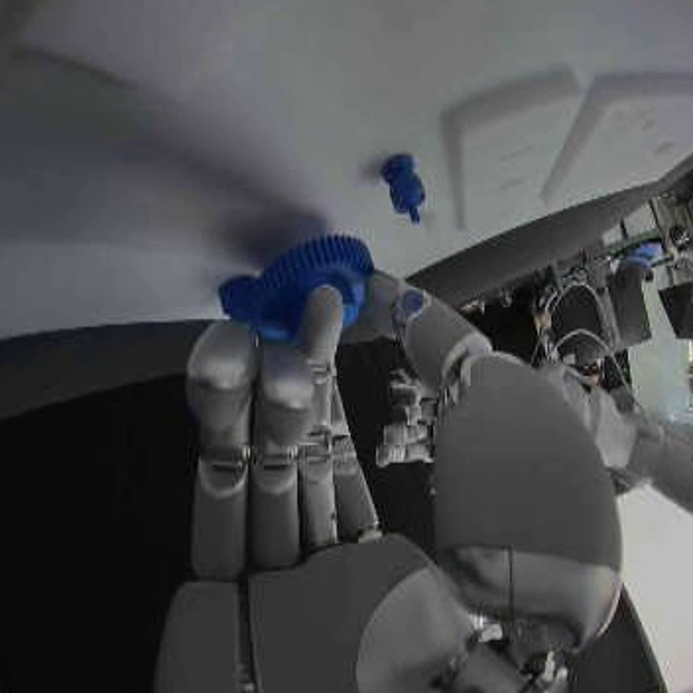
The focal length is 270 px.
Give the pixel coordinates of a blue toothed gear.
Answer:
(300, 280)

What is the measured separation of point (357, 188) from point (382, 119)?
0.03 m

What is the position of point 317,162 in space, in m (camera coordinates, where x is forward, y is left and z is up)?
(0.084, 0.011, 0.050)

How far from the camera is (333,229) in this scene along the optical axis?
0.437ft

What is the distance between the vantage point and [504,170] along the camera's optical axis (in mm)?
112

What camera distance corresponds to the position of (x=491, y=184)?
125mm

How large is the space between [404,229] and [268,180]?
0.10 meters

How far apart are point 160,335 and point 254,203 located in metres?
0.12

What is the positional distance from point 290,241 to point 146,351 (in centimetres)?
13.3

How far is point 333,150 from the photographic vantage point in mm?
81

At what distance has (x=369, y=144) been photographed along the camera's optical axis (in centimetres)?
8.3

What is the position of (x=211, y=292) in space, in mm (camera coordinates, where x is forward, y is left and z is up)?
(137, 74, 25)

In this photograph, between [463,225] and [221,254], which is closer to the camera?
[221,254]

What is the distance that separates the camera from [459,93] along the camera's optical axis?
6.6 cm

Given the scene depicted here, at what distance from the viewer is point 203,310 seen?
0.491ft

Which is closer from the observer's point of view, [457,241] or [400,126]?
[400,126]

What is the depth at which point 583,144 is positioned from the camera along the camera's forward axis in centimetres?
9.0

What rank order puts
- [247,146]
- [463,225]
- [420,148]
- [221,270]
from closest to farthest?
[247,146]
[420,148]
[221,270]
[463,225]
